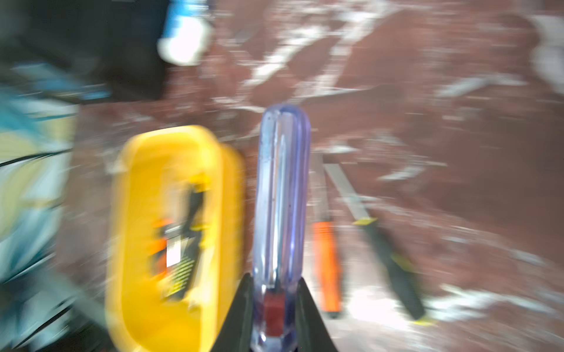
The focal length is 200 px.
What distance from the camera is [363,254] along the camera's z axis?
200 millimetres

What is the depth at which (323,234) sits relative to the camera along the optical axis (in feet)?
0.682

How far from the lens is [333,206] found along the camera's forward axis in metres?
0.216

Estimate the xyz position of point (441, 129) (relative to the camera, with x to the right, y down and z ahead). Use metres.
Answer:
(0.151, -0.037, 0.182)

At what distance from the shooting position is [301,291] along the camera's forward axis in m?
0.069

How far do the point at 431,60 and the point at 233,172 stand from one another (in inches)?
8.85

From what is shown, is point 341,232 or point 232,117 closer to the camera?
point 341,232

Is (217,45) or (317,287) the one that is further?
(217,45)

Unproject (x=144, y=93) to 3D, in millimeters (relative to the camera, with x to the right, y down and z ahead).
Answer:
(-213, -120, 318)

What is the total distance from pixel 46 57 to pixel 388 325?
0.453m

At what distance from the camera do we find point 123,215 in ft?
0.864

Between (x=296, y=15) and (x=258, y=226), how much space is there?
27.7 cm

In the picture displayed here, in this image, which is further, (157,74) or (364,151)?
(157,74)

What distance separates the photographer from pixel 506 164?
0.530 feet

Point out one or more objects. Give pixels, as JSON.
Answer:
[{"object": "clear-handled screwdriver", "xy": [282, 195]}]

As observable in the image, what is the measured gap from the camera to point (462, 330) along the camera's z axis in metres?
0.165

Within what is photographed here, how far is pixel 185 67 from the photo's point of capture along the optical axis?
337mm

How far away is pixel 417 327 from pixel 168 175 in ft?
1.153
